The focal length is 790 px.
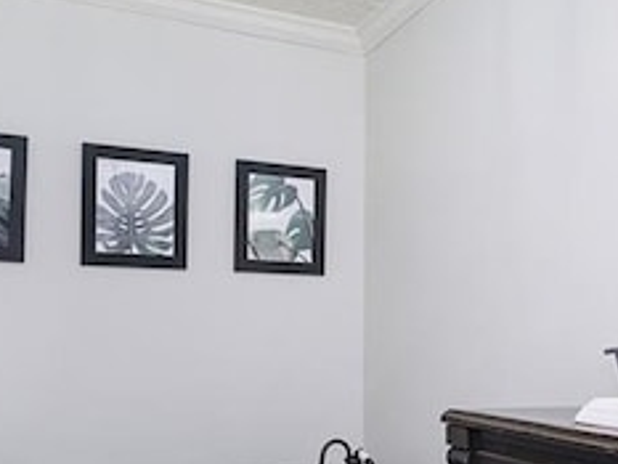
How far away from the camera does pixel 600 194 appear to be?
2.06 metres

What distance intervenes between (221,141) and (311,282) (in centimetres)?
72

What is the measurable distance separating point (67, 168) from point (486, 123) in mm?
1682

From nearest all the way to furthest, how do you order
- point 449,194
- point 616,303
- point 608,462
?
point 608,462 < point 616,303 < point 449,194

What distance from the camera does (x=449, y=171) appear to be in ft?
9.55

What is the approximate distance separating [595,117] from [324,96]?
1793 millimetres

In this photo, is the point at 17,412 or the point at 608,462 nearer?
the point at 608,462

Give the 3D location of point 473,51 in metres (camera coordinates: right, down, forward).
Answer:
(0.59, -0.62, 2.78)

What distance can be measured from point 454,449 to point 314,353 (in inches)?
79.9

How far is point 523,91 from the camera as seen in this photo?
2.45 metres

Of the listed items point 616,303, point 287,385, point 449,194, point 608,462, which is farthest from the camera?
point 287,385

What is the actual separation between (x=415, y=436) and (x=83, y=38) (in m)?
2.06

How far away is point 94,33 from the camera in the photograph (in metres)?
3.44

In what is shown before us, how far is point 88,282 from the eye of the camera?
10.8 feet

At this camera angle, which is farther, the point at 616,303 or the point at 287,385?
the point at 287,385

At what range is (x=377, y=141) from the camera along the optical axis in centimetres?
358

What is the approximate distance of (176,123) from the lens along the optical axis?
3.49 meters

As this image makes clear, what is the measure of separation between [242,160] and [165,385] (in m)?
1.01

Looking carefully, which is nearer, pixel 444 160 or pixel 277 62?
pixel 444 160

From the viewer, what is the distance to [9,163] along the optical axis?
3252 millimetres

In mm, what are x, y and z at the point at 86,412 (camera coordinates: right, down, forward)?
(-855, 720, 3215)

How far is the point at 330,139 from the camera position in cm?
371

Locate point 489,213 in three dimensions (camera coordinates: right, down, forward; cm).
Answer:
(61, -6, 260)
